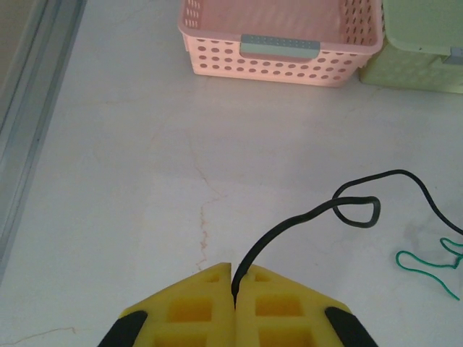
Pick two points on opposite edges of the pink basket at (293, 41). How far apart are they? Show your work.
Actual size: about 20.2 cm
Opposite edges: (184, 43), (382, 43)
Apparent size = 382 - 184 = 198 px
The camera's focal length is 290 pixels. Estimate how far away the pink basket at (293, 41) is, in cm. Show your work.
Depth = focal length * actual size / apparent size = 290 * 20.2 / 198 = 29.6 cm
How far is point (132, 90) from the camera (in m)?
0.353
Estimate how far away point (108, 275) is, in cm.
29.0
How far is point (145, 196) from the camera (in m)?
0.316
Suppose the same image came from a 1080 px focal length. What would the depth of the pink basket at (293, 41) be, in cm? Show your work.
Depth = focal length * actual size / apparent size = 1080 * 20.2 / 198 = 110.2 cm
